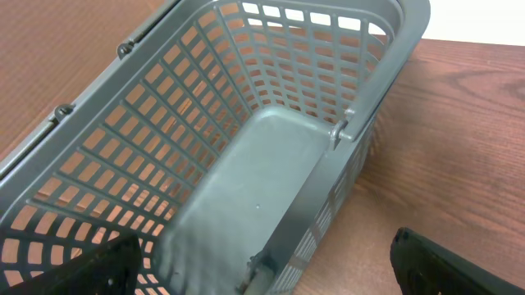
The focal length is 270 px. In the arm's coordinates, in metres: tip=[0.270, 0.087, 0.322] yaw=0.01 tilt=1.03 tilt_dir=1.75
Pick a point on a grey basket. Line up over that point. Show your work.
Grey basket: at (143, 163)
Going straight down, the gripper lands at: (293, 265)
Error right in the image ≈ -0.231 m
Error up in the image ≈ 0.158 m
Image right, in the arm's axes = (cos(yaw), sin(yaw)) = (cos(0.01), sin(0.01)) = (1.000, 0.010)
Image up, in the arm's axes = (-sin(yaw), cos(yaw)) = (-0.010, 1.000)
Move = error right × image right + error up × image up = -0.231 × (1.000, 0.010) + 0.158 × (-0.010, 1.000) = (-0.233, 0.156) m
Goal = tip + move = (0.270, 0.087) + (-0.233, 0.156) = (0.037, 0.243) m
Length of the move = √((-0.233)² + 0.156²) = 0.280 m
Lined up before the move (within 0.02 m)? 0.280 ≥ 0.02, so no
